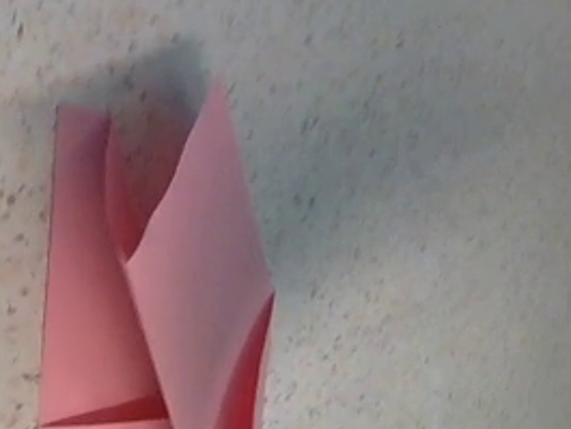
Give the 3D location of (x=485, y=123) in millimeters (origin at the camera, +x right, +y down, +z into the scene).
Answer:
(112, -51, 487)

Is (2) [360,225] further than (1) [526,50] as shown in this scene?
No

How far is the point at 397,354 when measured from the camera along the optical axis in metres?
0.422

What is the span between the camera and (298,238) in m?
0.353

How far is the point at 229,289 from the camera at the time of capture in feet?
0.998

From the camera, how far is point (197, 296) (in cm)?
28.1

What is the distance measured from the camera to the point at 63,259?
257mm

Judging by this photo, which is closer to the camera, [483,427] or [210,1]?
[210,1]

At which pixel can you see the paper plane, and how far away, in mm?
[166,356], 259 mm

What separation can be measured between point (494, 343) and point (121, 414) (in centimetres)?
28.8

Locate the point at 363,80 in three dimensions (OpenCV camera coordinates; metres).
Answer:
(0.034, -0.061, 0.386)

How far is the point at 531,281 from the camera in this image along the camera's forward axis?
54.6cm

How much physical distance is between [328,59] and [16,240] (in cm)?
17.2

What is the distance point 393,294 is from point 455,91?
0.389 ft

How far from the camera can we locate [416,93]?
1.394 feet

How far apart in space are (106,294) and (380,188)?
17.0cm

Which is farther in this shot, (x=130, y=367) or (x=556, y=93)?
(x=556, y=93)

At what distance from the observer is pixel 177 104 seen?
0.964 feet
